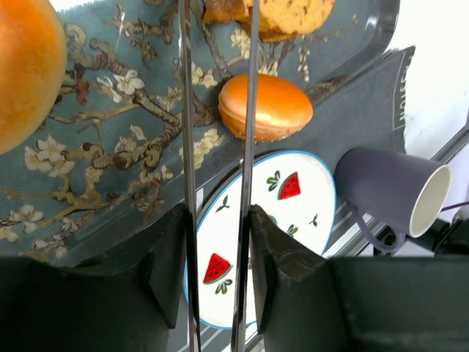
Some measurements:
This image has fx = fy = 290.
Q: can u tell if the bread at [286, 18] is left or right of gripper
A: right
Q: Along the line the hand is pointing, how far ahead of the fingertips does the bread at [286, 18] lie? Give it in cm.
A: 13.8
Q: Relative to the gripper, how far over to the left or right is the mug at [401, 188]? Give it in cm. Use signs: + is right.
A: 18.0
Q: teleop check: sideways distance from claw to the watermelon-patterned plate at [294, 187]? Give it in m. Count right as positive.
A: 0.075
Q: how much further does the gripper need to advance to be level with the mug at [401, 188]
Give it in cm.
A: 9.6
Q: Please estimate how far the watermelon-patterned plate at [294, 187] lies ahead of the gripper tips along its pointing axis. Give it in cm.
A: 10.9
